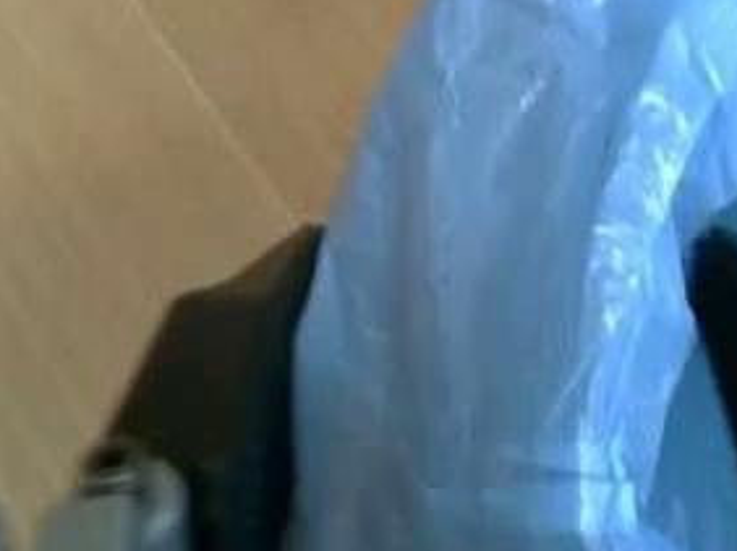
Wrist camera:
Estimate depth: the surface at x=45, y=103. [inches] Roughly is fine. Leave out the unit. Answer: 14
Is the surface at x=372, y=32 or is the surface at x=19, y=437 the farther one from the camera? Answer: surface at x=372, y=32
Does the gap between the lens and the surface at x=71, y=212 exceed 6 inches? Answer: Yep.
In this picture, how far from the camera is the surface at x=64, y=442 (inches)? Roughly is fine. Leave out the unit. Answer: 12
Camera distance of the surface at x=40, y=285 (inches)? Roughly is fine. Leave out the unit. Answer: 13
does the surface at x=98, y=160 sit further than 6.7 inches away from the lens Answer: Yep.
